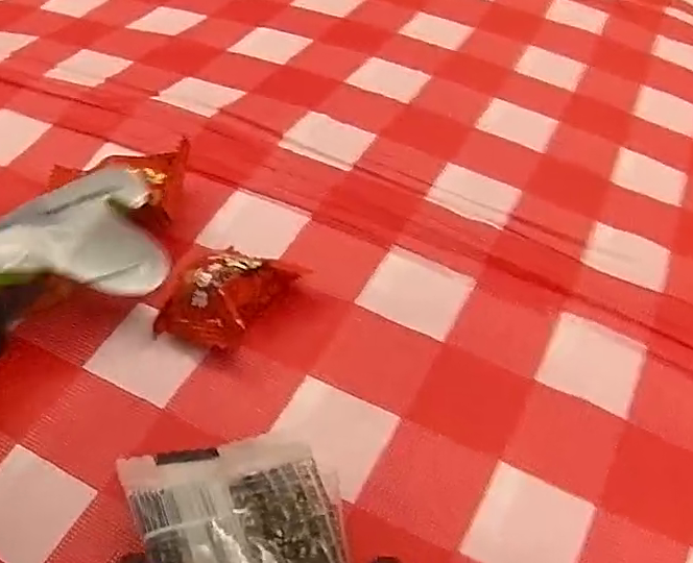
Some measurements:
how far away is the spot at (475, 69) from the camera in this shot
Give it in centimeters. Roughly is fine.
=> 32 cm
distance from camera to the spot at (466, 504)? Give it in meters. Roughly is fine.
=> 0.18 m
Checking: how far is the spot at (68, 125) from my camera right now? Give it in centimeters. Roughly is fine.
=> 27 cm
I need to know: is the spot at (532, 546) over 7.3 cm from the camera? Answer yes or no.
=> yes
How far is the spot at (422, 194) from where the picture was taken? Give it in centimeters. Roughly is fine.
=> 25 cm
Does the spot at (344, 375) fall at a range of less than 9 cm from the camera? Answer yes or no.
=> no
